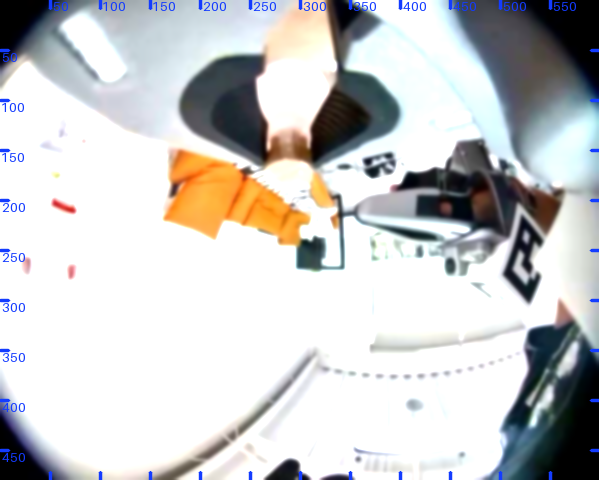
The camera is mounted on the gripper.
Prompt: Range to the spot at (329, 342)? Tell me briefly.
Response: Around 247 cm.

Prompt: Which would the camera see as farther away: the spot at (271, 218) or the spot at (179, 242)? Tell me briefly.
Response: The spot at (271, 218) is farther.

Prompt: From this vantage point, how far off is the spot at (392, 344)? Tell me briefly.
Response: Its depth is about 215 cm.

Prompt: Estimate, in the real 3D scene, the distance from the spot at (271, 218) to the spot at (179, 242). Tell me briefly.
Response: Roughly 82 cm in a straight line.

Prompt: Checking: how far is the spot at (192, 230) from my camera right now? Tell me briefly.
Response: The depth is 86 cm.

